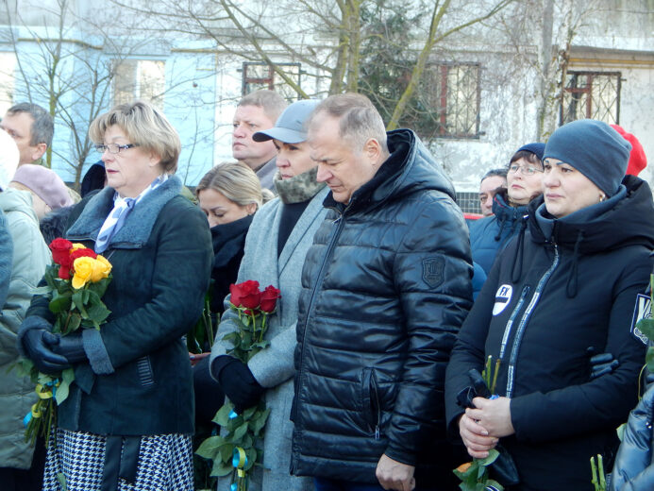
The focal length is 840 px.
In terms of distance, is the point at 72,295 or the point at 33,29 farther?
the point at 33,29

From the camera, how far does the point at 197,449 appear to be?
3906mm

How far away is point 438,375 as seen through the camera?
292 centimetres

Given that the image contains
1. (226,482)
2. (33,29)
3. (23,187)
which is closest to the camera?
(226,482)

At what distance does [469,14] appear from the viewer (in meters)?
17.5

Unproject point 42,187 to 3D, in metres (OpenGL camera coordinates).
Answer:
(-1.73, 0.35, -5.09)

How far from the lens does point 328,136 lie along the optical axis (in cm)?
318

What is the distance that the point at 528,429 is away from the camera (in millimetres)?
2508

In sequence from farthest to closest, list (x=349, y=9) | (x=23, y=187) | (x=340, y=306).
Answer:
(x=349, y=9)
(x=23, y=187)
(x=340, y=306)

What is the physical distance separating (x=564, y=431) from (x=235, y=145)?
339cm

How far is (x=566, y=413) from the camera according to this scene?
97.0 inches

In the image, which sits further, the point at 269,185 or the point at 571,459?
the point at 269,185

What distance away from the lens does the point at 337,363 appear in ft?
9.87

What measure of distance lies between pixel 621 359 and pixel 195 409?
236cm

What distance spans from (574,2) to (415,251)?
15436 millimetres

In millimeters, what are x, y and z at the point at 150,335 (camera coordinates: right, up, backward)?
(-721, -368, -3416)

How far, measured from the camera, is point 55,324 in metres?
3.59

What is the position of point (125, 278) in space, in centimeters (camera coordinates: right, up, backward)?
(-85, -14, -352)

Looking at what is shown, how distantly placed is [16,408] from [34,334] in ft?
2.58

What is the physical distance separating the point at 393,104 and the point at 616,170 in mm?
16320

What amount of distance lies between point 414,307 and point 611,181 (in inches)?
30.6

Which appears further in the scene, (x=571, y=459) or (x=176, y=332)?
(x=176, y=332)

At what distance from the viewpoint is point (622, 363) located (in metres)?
2.48
